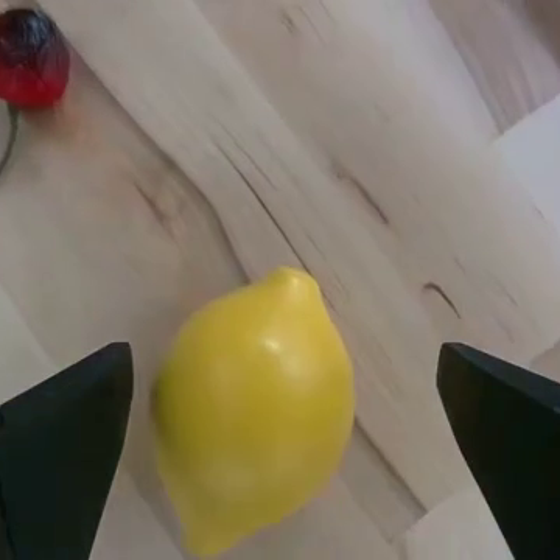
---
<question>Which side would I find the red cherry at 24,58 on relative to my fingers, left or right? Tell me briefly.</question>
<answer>My answer: left.</answer>
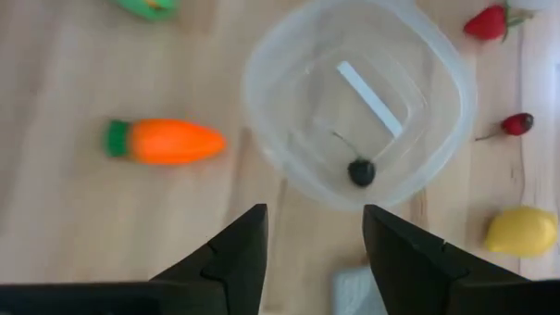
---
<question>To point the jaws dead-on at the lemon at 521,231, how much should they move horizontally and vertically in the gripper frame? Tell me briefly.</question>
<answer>7.3 inches right and 3.5 inches down in the tool frame.</answer>
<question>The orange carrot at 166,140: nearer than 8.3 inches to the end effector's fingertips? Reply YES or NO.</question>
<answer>YES</answer>
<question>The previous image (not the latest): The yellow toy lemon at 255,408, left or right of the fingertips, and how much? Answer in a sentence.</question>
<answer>It's 0.4 inches left.</answer>
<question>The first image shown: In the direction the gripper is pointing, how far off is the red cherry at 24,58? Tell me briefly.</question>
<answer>Around 1.5 inches to go.</answer>
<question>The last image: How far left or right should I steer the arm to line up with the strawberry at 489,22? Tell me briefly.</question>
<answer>About 7.0 inches right.</answer>
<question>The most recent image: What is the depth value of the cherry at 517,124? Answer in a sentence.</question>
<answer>The camera is 11.2 inches from the cherry at 517,124.</answer>
